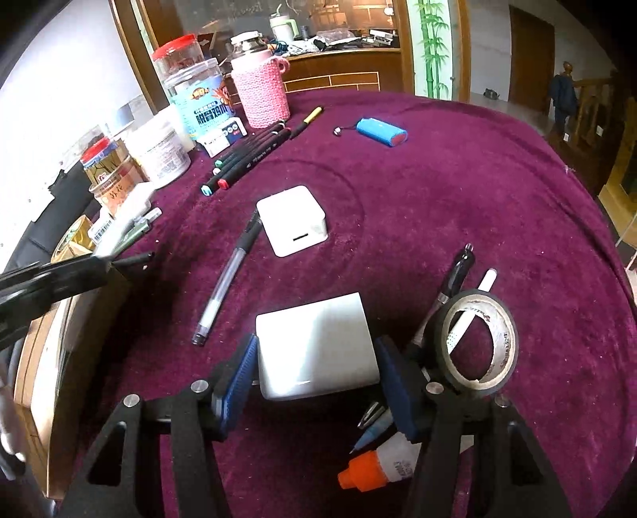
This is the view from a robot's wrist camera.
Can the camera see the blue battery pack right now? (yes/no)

yes

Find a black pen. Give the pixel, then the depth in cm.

column 458, row 275, 14.0 cm

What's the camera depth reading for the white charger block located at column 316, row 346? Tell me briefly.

Maybe 11.0 cm.

